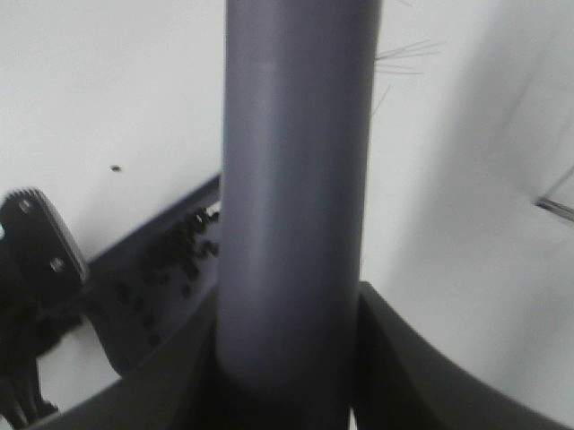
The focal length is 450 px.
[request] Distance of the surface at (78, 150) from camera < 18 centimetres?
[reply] no
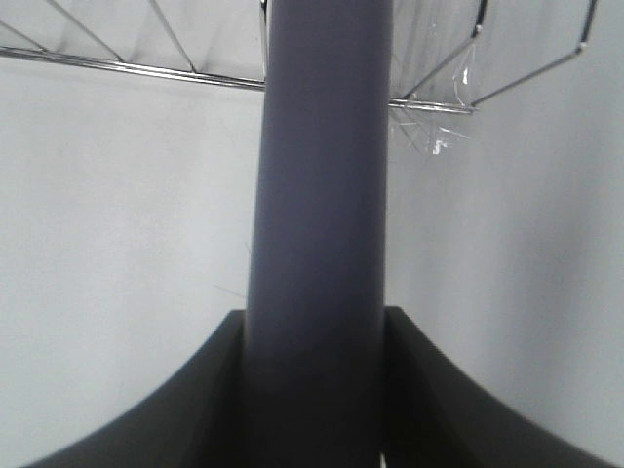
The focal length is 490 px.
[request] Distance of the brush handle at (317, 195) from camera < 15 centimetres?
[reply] yes
